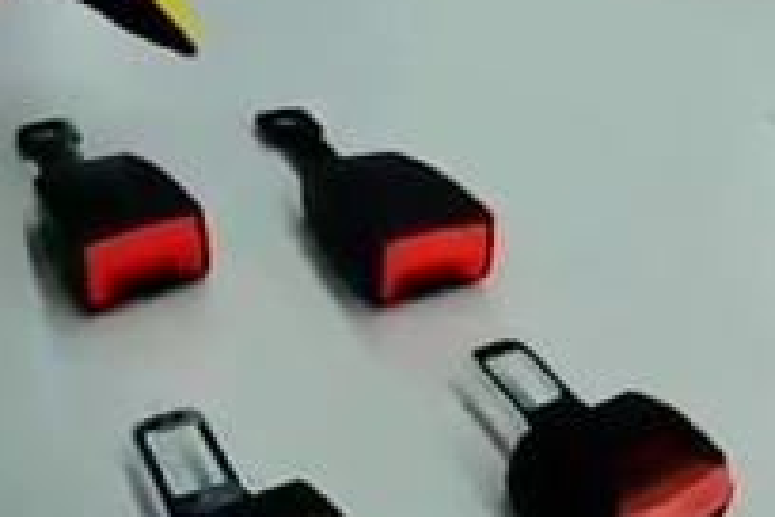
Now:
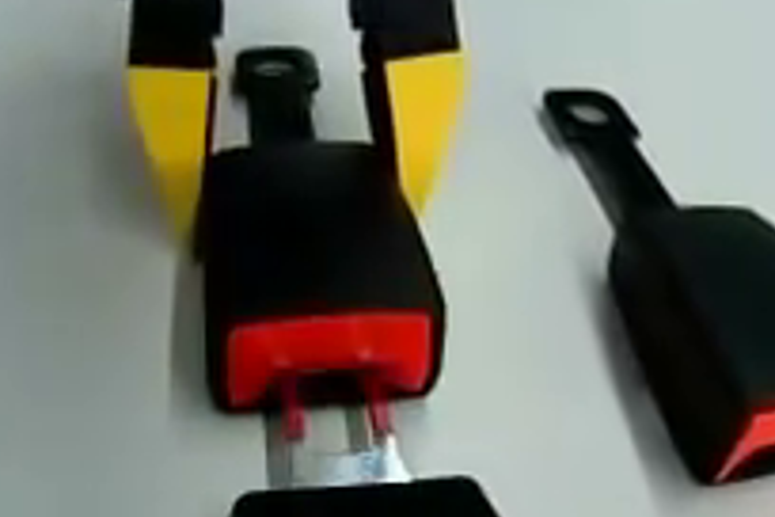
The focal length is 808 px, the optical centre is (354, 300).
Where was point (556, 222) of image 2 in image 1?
[268, 192]
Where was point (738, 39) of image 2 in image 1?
[412, 60]
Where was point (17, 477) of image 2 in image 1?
out of view
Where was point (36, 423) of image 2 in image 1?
out of view
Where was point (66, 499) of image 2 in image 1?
out of view
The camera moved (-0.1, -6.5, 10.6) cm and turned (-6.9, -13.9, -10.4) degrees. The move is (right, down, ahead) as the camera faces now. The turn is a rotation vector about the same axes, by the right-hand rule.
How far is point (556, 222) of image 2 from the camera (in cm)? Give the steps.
Match in image 1: (268, 192)
Lens distortion: small
Without the rotation = (268, 192) rotated by (6.9, 13.9, 10.4) degrees = (495, 94)
Shift in y = 94 - 222 = -128 px
Pixels from centre = 94 - 300 = -206 px
Depth = (focal length × move down - pixels from centre × move ahead) / shift = (808 × (-6.5) - (-206) × 10.6) / (-128) = (-5252 - (-2183.6)) / (-128) = -3068.4 / (-128) = 24.0 cm
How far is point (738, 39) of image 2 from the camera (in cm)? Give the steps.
Match in image 1: (412, 60)
Lens distortion: too large to triangulate
Depth ≈ 33.7 cm
